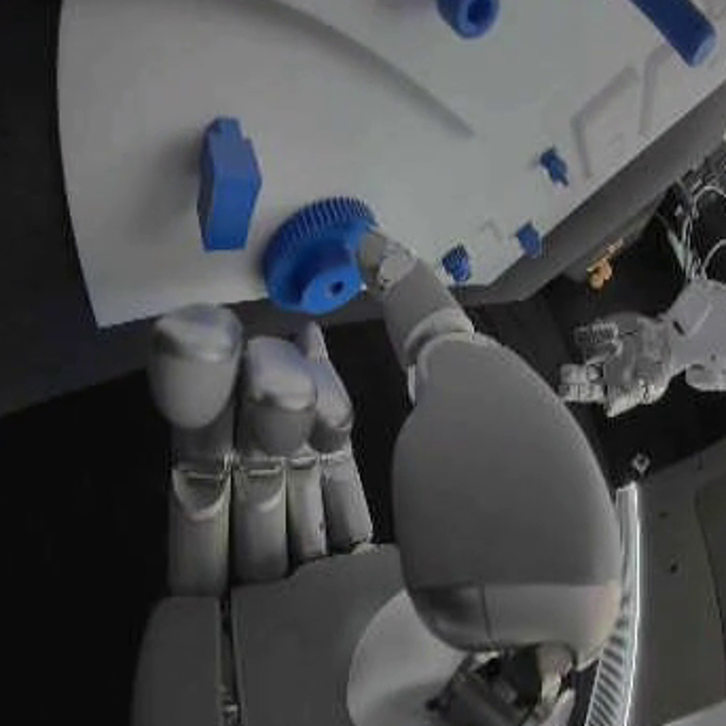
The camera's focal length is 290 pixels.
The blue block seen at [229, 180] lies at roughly six centimetres from the camera.
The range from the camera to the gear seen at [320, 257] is twelve centimetres.
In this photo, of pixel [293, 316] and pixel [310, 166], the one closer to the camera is pixel [310, 166].
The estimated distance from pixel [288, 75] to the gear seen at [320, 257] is six centimetres.
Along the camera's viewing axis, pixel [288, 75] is seven centimetres out.
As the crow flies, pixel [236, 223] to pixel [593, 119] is twenty centimetres.
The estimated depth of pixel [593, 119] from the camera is twelve centimetres.
